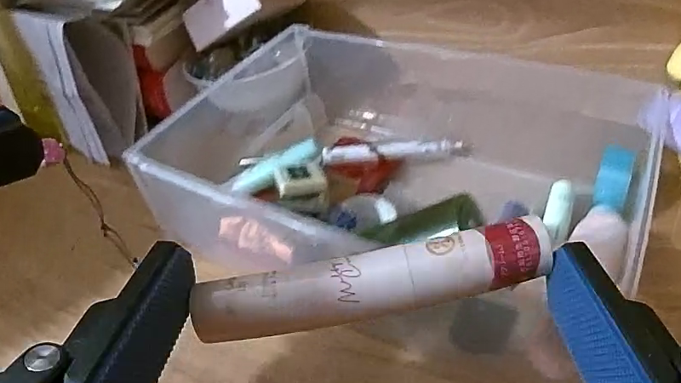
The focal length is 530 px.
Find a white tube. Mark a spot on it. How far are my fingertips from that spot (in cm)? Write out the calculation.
Where the fingertips would meet: pixel (370, 259), depth: about 12.9 cm
White tube: pixel (472, 261), depth: about 11.1 cm
Ahead = object depth - fingertip depth = 11.1 - 12.9 = -1.8 cm
Right of the fingertips: about 2.2 cm
Down from the fingertips: about -0.4 cm
Straight-line distance = sqrt(ahead^2 + right^2 + down^2) = sqrt((-1.8)^2 + 2.2^2 + (-0.4)^2) = 2.9 cm
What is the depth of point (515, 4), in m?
0.378
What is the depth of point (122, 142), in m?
0.405
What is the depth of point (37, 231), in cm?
34.2
